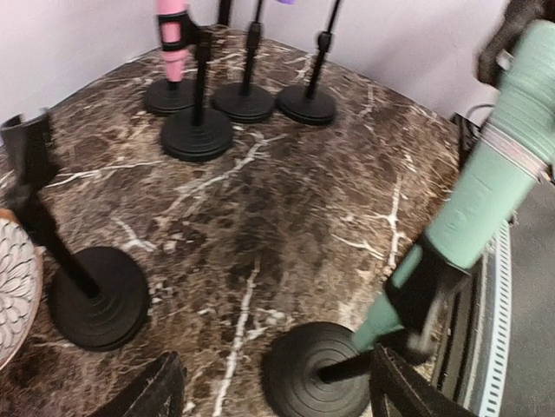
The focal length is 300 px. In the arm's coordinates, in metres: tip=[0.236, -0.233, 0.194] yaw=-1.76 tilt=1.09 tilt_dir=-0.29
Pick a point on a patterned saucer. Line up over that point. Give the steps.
Patterned saucer: pixel (20, 260)
Going straight down, the gripper lands at: (240, 393)
Offset right in the picture: about -0.258 m
Offset up in the picture: about 0.096 m
Picture right, in the arm's axes = (cos(yaw), sin(yaw)) = (cos(-1.76), sin(-1.76)) = (-0.188, -0.982)
Picture up, in the arm's axes = (-sin(yaw), cos(yaw)) = (0.982, -0.188)
Move = offset right * picture right + offset up * picture up = -0.258 * (-0.188, -0.982) + 0.096 * (0.982, -0.188) = (0.143, 0.235) m
Target = tip + move = (0.236, -0.233) + (0.143, 0.235) = (0.379, 0.002) m
Distance to move = sqrt(0.143^2 + 0.235^2) = 0.275 m
Lined up before the move (within 0.02 m)? 0.275 >= 0.02, so no
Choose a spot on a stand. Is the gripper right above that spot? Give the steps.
Stand: pixel (247, 103)
Going straight down, the gripper lands at: (240, 393)
Offset right in the picture: about -0.011 m, after correcting for the viewing angle (in raw pixels, the point is right of the landing spot)
Offset up in the picture: about 0.409 m
Picture right, in the arm's axes = (cos(yaw), sin(yaw)) = (cos(-1.76), sin(-1.76)) = (-0.188, -0.982)
Picture up, in the arm's axes = (-sin(yaw), cos(yaw)) = (0.982, -0.188)
Move = offset right * picture right + offset up * picture up = -0.011 * (-0.188, -0.982) + 0.409 * (0.982, -0.188) = (0.404, -0.066) m
Target = tip + move = (0.236, -0.233) + (0.404, -0.066) = (0.640, -0.299) m
Distance to move = sqrt(0.404^2 + (-0.066)^2) = 0.409 m
Lined up (within 0.02 m)? 0.409 >= 0.02, so no
